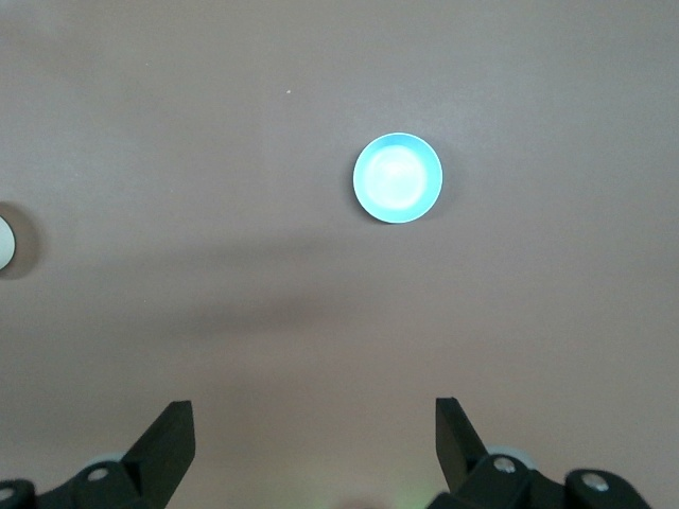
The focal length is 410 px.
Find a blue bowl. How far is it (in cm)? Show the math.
Location: (397, 178)
Edge pixels: (352, 178), (442, 178)
Apparent size = 442 − 352 = 90 px
True size ≈ 12.4 cm
Depth = focal length × true size / apparent size = 410 × 12.4 / 90 = 56.5 cm
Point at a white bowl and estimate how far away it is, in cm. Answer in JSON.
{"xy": [5, 243], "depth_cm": 59.6}
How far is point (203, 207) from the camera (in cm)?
60.8
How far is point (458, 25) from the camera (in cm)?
55.3
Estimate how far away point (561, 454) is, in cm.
66.2
